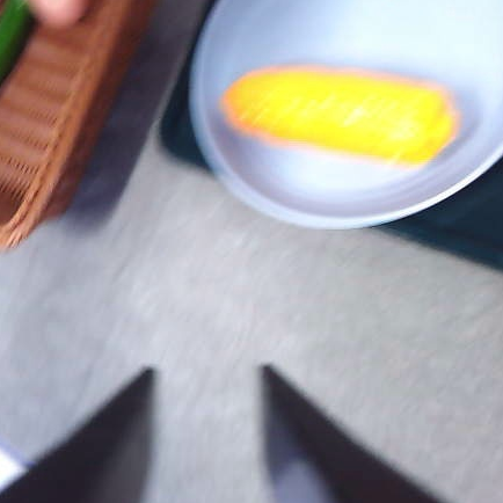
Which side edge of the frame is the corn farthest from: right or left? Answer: left
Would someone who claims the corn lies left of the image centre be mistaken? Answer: yes
